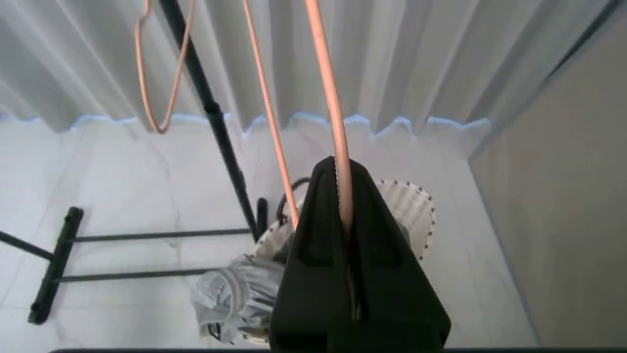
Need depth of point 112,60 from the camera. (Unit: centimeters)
112.7 cm

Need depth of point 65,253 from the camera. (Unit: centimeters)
111.8 cm

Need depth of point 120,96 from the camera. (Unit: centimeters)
133.1 cm

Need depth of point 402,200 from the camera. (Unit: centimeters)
83.3 cm

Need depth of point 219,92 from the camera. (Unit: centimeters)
131.6 cm

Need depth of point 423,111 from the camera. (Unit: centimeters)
129.6 cm

